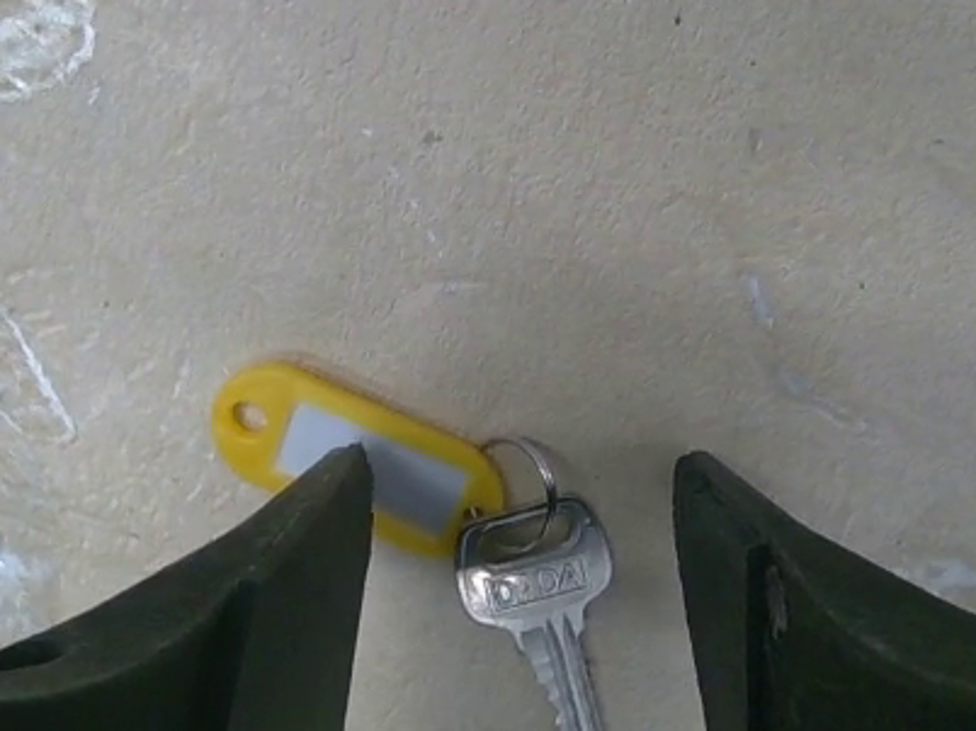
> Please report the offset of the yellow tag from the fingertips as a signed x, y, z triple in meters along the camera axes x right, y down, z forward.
(-0.036, -0.008, 0.003)
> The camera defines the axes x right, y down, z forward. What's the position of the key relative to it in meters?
(0.003, 0.037, 0.158)
